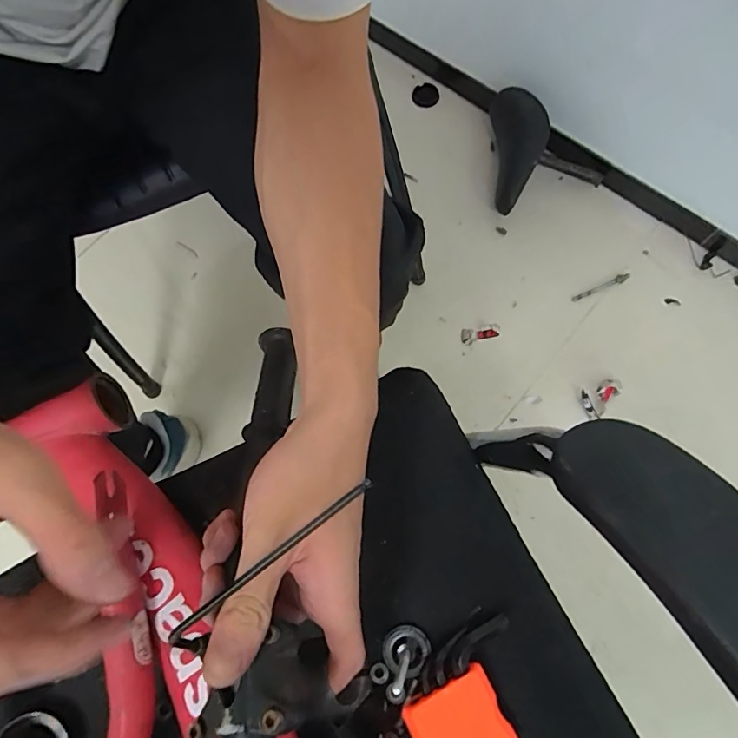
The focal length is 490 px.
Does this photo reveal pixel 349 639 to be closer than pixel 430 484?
Yes

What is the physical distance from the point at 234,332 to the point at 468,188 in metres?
0.52

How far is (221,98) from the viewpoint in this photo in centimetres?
43.8

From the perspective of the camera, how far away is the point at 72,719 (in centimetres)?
31.4

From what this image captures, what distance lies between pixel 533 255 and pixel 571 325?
0.15 meters

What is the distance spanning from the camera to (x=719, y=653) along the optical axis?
5.91 inches

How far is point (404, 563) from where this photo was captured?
34.4cm

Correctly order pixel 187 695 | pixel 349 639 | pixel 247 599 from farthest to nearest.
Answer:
1. pixel 187 695
2. pixel 349 639
3. pixel 247 599

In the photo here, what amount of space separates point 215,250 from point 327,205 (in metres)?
0.72

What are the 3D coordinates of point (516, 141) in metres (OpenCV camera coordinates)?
(0.269, -0.415, 0.900)

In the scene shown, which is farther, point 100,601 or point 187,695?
point 187,695

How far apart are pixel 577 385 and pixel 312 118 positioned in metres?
0.70

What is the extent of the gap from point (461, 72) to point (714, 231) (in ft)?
1.81

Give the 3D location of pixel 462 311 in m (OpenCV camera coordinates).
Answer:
(0.166, -0.103, 0.878)

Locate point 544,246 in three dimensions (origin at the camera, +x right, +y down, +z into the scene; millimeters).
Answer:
(327, -228, 916)

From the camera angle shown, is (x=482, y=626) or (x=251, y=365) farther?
(x=251, y=365)

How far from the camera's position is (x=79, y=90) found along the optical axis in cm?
41.7

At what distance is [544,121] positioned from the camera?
2.818 ft

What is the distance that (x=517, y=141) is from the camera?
895mm

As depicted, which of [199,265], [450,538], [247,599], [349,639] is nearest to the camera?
[247,599]

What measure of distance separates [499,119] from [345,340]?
0.86 m

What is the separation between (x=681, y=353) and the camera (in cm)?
83.9

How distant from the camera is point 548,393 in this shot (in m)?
0.83
